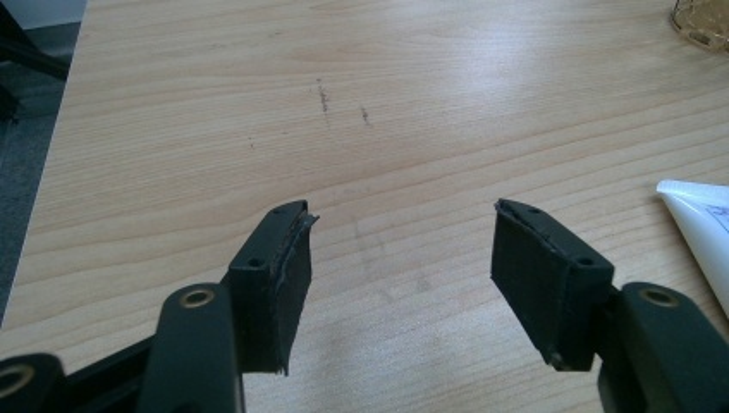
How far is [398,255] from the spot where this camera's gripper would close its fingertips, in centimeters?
5.2

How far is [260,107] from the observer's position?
0.215 meters

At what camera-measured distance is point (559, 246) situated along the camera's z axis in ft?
0.253

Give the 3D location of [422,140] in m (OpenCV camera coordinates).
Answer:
(0.030, -0.035, 0.199)

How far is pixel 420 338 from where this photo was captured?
0.472 ft

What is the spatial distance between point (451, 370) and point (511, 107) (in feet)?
0.486

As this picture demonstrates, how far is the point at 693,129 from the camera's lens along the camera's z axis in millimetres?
200

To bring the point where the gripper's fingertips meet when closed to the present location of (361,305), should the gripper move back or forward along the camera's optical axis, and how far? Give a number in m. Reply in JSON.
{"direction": "forward", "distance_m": 0.038}

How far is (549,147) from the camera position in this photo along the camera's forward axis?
7.68 inches

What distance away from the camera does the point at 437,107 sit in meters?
0.213

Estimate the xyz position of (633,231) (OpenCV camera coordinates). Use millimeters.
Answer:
(121, 11, 167)

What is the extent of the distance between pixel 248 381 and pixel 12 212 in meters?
1.138

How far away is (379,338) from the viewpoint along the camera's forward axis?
144 mm

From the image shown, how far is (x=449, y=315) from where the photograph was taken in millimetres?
148

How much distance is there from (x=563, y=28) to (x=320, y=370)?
263 millimetres

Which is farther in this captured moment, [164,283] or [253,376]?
[164,283]

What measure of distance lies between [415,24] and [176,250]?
0.209m

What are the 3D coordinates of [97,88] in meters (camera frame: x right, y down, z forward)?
(-0.165, -0.073, 0.228)

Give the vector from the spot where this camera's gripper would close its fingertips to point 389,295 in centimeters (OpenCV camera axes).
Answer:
(0.0, 2.9, 4.0)

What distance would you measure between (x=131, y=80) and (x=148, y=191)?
0.094 metres

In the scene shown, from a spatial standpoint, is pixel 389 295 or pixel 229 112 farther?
pixel 229 112

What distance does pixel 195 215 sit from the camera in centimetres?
17.6

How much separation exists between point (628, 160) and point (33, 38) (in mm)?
1643

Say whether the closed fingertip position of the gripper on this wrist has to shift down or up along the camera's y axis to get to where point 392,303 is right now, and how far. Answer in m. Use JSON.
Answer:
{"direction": "down", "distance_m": 0.032}

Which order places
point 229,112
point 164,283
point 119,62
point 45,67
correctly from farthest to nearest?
point 45,67 > point 119,62 > point 229,112 > point 164,283

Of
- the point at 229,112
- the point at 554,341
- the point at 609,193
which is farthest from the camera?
the point at 229,112

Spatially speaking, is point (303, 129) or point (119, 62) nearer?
point (303, 129)
